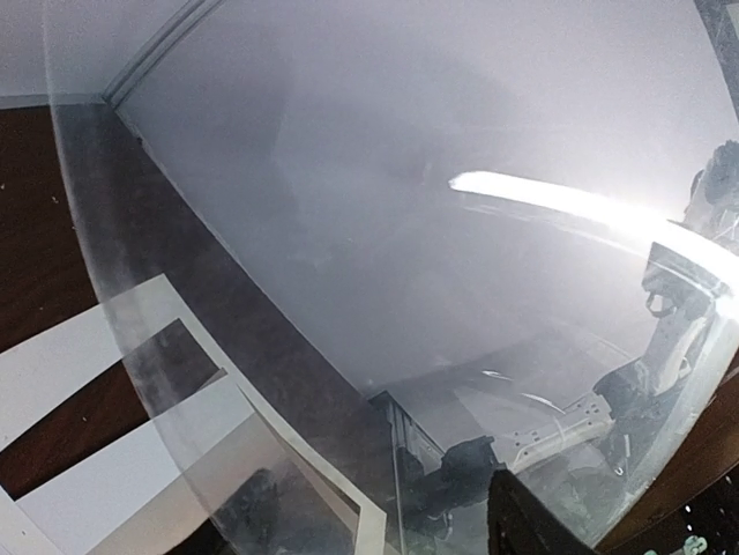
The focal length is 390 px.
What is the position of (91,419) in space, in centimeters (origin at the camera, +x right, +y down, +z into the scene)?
(-20.3, 9.1, 21.3)

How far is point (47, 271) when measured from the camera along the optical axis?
9.32 inches

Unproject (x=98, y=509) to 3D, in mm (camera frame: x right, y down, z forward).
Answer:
(-177, 139, 174)

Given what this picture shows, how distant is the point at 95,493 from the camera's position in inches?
7.07

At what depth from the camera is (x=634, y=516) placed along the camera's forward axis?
2.050 metres

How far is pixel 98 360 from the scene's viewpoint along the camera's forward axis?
0.245 metres

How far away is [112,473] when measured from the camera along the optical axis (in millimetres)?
201

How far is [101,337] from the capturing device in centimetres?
25.9

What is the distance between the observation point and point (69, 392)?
20.7 cm

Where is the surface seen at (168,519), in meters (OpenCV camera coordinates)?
(-0.150, 0.163, 0.215)

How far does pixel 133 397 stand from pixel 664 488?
121.27 inches

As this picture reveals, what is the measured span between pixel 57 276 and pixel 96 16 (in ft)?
1.002

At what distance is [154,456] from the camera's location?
241 millimetres

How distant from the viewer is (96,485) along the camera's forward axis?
18.4cm
